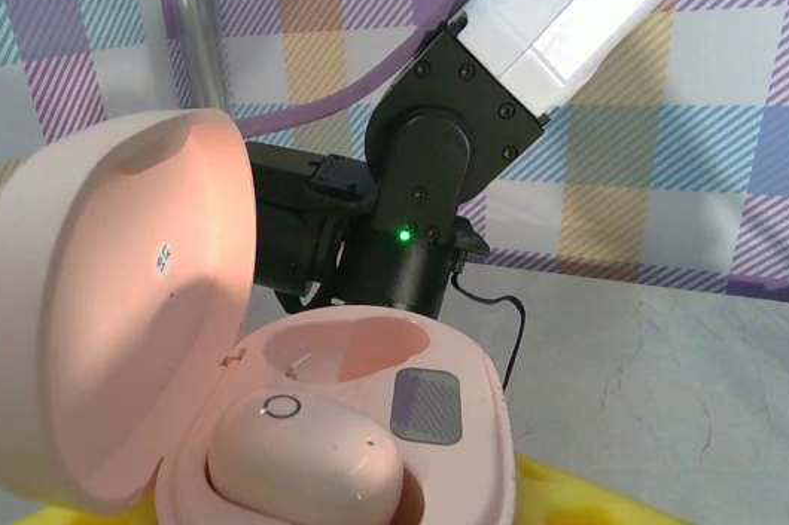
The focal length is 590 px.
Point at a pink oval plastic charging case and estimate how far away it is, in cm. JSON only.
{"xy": [103, 360], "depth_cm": 6.7}
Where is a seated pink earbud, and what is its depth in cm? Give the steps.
Position in the image: (295, 457)
Endpoints: (221, 419), (397, 507)
Apparent size = sqrt((397 - 221)**2 + (507 - 419)**2) = 197 px
Actual size ~ 2.0 cm
Depth = focal length * actual size / apparent size = 590 * 2.0 / 197 = 6.0 cm
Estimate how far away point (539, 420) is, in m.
0.420
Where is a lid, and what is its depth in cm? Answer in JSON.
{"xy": [110, 269], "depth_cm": 7.0}
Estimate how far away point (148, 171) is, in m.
0.076
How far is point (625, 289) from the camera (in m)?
0.583
